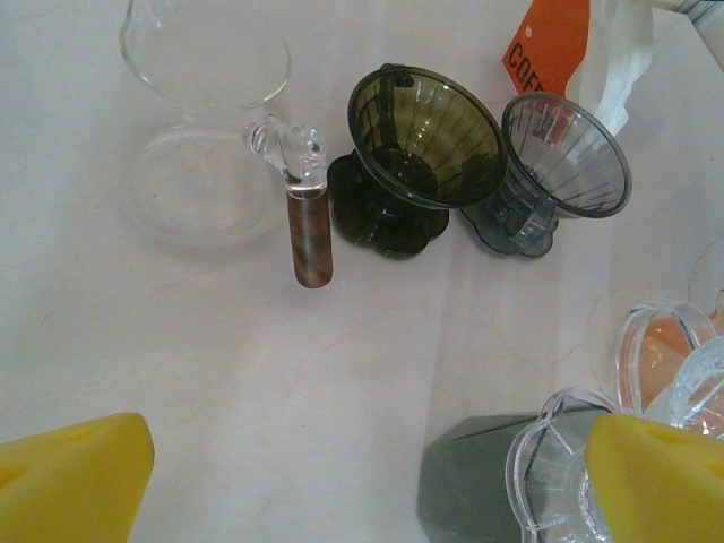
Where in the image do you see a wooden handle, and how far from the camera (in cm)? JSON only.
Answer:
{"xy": [308, 232], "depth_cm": 22.8}

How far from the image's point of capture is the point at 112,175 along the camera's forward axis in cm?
27.8

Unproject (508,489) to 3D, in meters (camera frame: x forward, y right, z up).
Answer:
(0.178, 0.059, -0.088)

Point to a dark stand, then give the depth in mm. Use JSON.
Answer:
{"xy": [481, 481], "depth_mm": 202}

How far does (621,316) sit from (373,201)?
9.13 inches

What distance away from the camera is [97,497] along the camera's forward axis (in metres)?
0.08

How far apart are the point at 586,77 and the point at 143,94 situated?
350 millimetres

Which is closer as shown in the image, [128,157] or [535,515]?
[535,515]

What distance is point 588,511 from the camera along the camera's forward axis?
6.53 inches

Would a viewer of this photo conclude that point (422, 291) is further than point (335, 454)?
Yes

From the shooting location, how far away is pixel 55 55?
0.30 m

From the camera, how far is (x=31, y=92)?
284 millimetres

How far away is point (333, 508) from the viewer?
240mm

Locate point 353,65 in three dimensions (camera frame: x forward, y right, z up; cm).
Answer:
(39.1, -0.8, 18.2)

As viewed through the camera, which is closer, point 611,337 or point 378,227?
point 378,227

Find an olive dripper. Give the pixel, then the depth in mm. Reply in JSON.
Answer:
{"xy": [424, 126], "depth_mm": 312}

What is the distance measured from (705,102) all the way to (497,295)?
1.608ft

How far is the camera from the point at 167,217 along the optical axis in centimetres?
27.8

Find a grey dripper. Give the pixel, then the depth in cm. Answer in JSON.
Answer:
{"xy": [565, 153], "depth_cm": 34.7}

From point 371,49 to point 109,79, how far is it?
22.3cm

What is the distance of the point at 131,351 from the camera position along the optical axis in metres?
0.24
